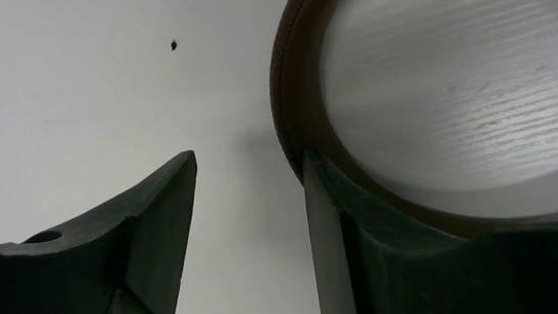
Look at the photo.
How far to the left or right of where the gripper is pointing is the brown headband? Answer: Right 2.1 cm.
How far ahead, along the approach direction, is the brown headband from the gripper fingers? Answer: Roughly 1.5 cm.
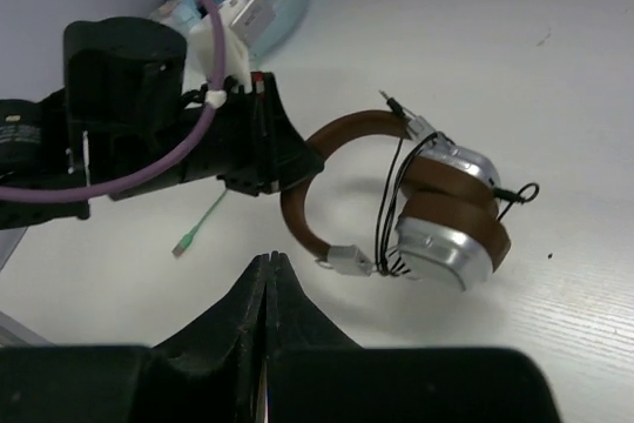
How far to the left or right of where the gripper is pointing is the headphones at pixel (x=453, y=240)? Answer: Right 11.6 cm.
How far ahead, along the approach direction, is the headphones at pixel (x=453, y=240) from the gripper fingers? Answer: Roughly 9.9 cm.
